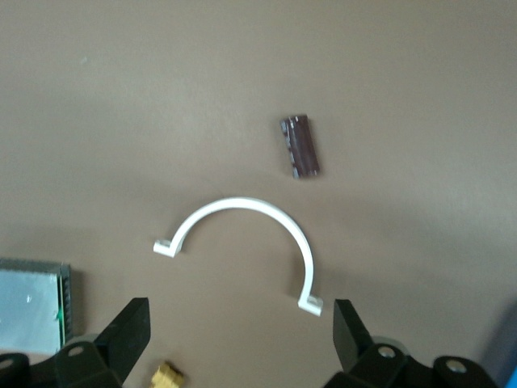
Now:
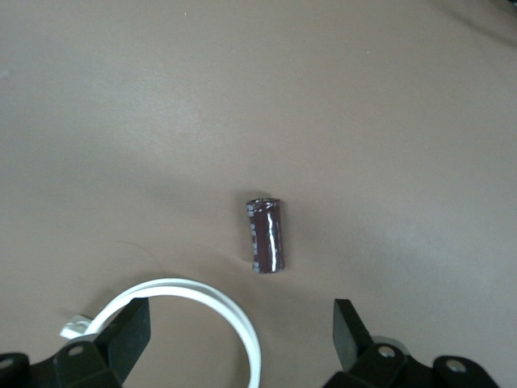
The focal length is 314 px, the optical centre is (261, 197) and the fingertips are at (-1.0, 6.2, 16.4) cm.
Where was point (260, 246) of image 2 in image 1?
[296, 155]
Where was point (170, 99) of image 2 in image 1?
[205, 53]
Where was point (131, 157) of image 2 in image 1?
[182, 105]
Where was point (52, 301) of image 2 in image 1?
[141, 230]
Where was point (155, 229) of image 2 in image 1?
[209, 159]
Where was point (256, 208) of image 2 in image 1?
[288, 124]
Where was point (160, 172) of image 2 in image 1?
[206, 112]
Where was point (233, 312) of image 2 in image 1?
[282, 215]
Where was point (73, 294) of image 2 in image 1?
[156, 223]
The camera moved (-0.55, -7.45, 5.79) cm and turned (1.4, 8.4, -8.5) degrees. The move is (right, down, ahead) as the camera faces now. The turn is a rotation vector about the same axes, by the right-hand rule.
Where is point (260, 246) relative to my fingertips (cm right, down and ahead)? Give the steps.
In image 1: (296, 155)
Lens distortion: small
Corrected for the turn = (296, 155) rotated by (-1.4, -8.4, 8.5) degrees = (255, 165)
Shift in y = 165 - 246 = -81 px
Pixels from centre = 165 - 197 = -32 px
Depth = (focal length * move down - pixels from centre * move ahead) / shift = (314 * (-7.45) - (-32) * 5.79) / (-81) = (-2339.3 - (-185.28)) / (-81) = -2154.02 / (-81) = 26.6 cm
Right of the camera = (x - centre x) * depth / focal length = (260 - 261) * 26.6 / 314 = -0.1 cm
Down from the camera = (y - centre y) * depth / focal length = (246 - 197) * 26.6 / 314 = 4.2 cm
From the fingertips = (right, down, depth) - fingertips = (-0.1, 4.2, 26.6) - (-1.0, 6.2, 16.4) = (0.9, -2.0, 10.2) cm
Would the fingertips close on that exact spot? no
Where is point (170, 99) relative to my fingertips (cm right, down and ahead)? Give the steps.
In image 1: (205, 53)
Lens distortion: small
Corrected for the turn = (205, 53) rotated by (-1.4, -8.4, 8.5) degrees = (179, 47)
Shift in y = 47 - 99 = -52 px
Pixels from centre = 47 - 197 = -150 px
Depth = (focal length * move down - pixels from centre * move ahead) / shift = (314 * (-7.45) - (-150) * 5.79) / (-52) = (-2339.3 - (-868.5)) / (-52) = -1470.8 / (-52) = 28.3 cm
Right of the camera = (x - centre x) * depth / focal length = (170 - 261) * 28.3 / 314 = -8.2 cm
Down from the camera = (y - centre y) * depth / focal length = (99 - 197) * 28.3 / 314 = -8.8 cm
From the fingertips = (right, down, depth) - fingertips = (-8.2, -8.8, 28.3) - (-1.0, 6.2, 16.4) = (-7.2, -15.0, 11.9) cm
Would the fingertips close on that exact spot? no
